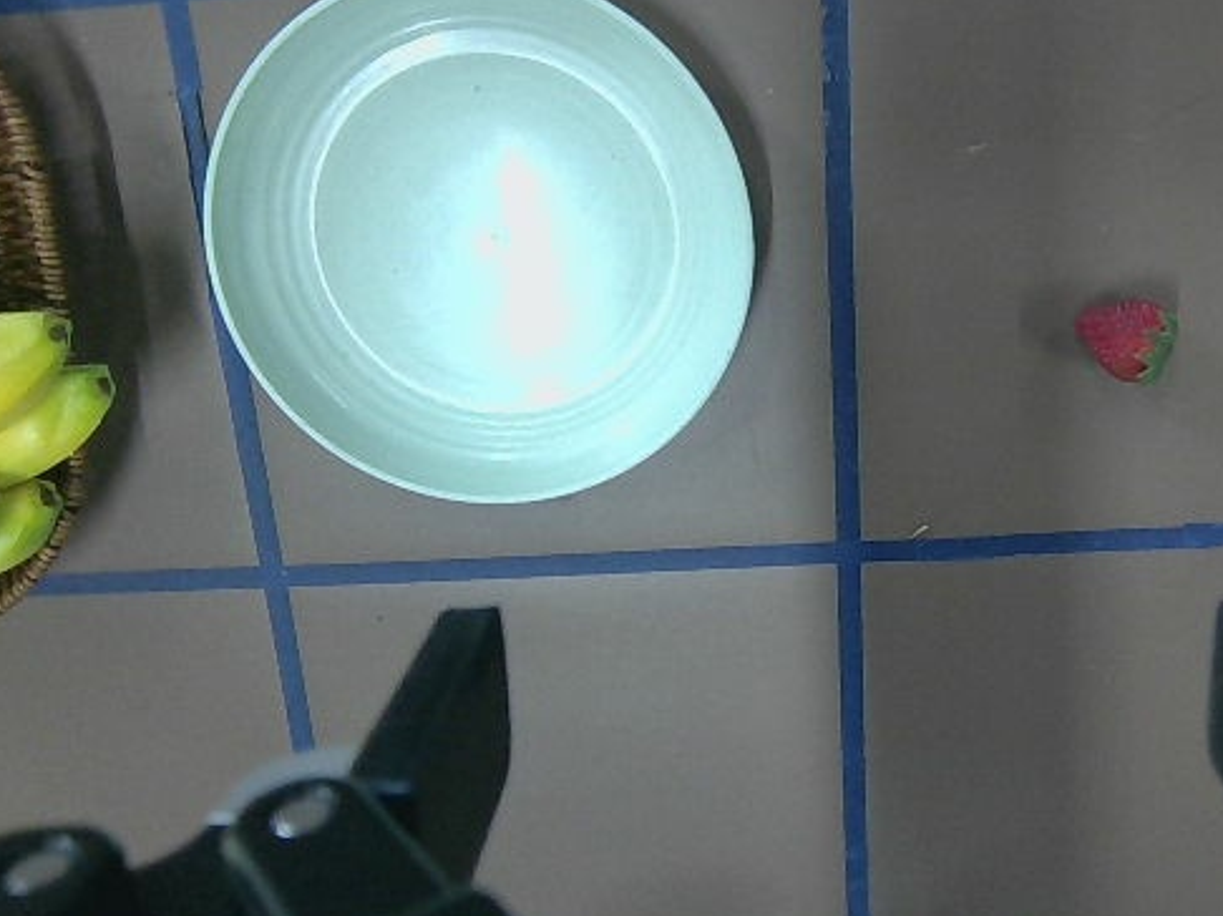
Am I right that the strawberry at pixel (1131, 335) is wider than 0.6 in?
Yep
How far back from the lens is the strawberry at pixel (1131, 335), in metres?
Approximately 0.433 m
